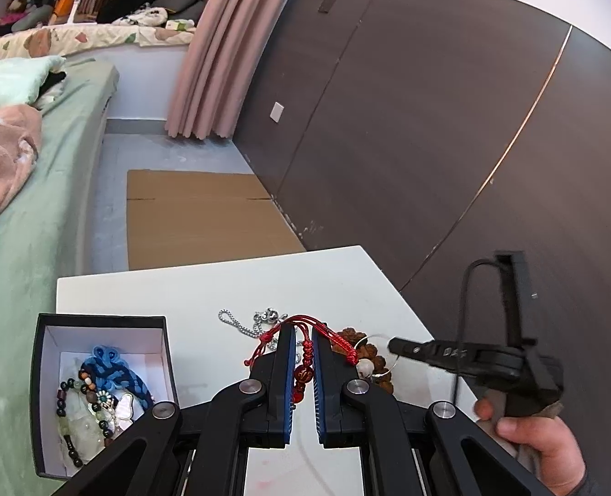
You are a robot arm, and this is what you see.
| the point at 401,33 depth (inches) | 27.6 |
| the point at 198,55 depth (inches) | 42.8 |
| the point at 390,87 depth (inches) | 30.5 |
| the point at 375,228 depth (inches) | 34.2 |
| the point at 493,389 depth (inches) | 6.3 |
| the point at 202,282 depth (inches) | 11.4 |
